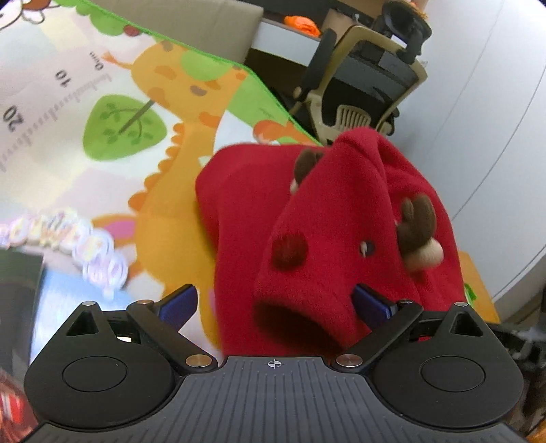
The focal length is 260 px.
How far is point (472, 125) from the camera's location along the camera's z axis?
775mm

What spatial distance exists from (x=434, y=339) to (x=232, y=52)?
125.7cm

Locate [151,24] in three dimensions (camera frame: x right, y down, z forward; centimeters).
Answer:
(-56.0, -92.2, 77.7)

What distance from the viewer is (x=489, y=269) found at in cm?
65.4

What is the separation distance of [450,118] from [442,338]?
49.49 inches

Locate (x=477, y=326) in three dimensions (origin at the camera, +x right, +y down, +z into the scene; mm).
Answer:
(75, 37, 67)

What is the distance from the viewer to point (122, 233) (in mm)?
208

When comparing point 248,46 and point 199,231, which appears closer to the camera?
point 199,231

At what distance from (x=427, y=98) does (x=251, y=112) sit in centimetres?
108.9

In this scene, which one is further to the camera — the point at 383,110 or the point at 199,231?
the point at 383,110

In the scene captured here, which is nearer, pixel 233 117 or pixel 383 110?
pixel 233 117

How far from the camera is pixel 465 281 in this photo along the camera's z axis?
38.9 centimetres

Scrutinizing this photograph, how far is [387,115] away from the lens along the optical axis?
40.58 inches

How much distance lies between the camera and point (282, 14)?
110.3cm

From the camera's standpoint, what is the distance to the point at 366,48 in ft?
2.33

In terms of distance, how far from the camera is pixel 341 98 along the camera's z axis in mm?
920

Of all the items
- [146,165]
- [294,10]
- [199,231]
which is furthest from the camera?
[294,10]

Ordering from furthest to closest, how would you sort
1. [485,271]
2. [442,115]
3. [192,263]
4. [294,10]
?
[294,10] → [442,115] → [485,271] → [192,263]

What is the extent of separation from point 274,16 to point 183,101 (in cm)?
120.3

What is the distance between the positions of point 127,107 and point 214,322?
35.8 cm

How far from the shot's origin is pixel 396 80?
87.1 cm

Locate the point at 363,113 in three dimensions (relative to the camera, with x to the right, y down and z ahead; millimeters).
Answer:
(383, -496, 988)

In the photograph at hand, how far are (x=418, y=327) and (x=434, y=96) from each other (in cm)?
139.2
